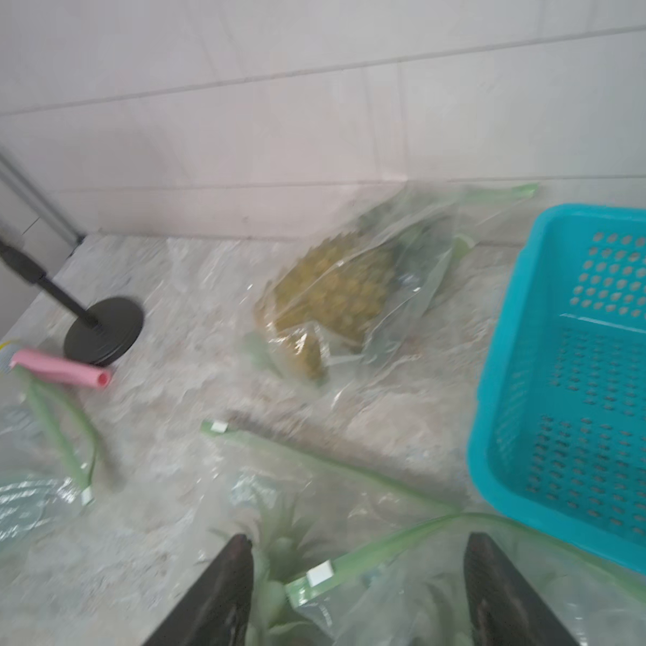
**Question:** Does the pineapple seen at (x=328, y=294) surpass 20 cm in width? (yes/no)
**Answer:** no

**Question:** What's the distance between the green zip strip seen at (x=637, y=590) and the pineapple seen at (x=328, y=294)? (Unit: cm) Just the number.
**Answer:** 31.7

**Question:** What's the range from the camera to the pineapple seen at (x=328, y=294)? (Unit: cm) Just the number.
**Answer:** 32.7

